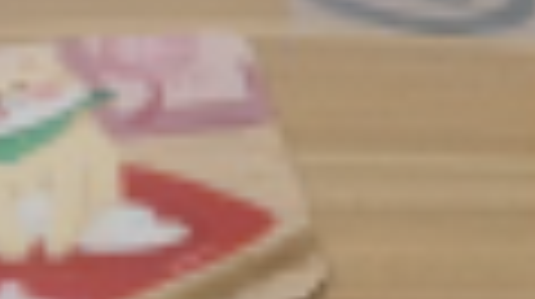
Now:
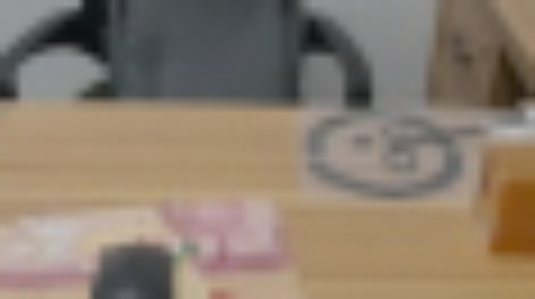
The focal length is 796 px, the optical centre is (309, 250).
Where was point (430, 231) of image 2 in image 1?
[502, 79]
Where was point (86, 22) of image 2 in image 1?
out of view
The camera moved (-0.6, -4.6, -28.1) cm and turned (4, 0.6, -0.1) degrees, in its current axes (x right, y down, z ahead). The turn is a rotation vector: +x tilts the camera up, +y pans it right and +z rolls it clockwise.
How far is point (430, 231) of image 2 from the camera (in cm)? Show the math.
Match in image 1: (502, 79)
Lens distortion: too large to triangulate
Depth by eye ~ 69.5 cm
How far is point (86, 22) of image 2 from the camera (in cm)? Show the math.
Match in image 1: out of view, so can't triangulate
Depth by eye ~ 143.9 cm
